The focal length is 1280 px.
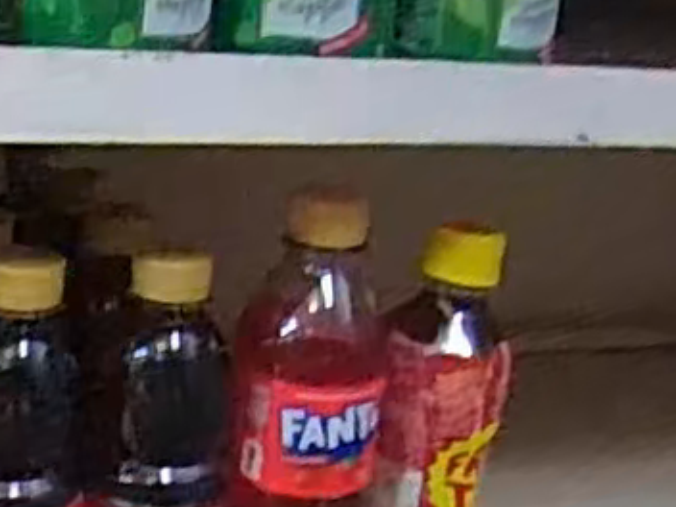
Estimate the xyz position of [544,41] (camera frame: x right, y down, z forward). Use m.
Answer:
(0.073, -0.075, 0.463)

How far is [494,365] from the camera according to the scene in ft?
1.654

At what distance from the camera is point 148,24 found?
15.21 inches

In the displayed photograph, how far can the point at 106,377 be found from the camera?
0.452 m

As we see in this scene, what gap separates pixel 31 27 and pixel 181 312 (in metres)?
0.121

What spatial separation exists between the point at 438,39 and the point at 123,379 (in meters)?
0.165

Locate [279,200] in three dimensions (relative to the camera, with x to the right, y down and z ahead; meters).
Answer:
(-0.022, -0.020, 0.473)

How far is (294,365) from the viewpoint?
0.473 m

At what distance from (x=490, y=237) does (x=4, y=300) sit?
7.52 inches

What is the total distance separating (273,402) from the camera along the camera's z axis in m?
0.472

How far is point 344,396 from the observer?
0.474 m

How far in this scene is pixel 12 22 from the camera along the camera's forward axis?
0.396m

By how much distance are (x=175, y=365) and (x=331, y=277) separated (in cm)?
6.6

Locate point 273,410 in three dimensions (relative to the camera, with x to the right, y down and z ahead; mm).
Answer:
(-24, 58, 473)

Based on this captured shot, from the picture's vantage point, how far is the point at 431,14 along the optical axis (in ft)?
1.497

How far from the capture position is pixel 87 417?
451 mm
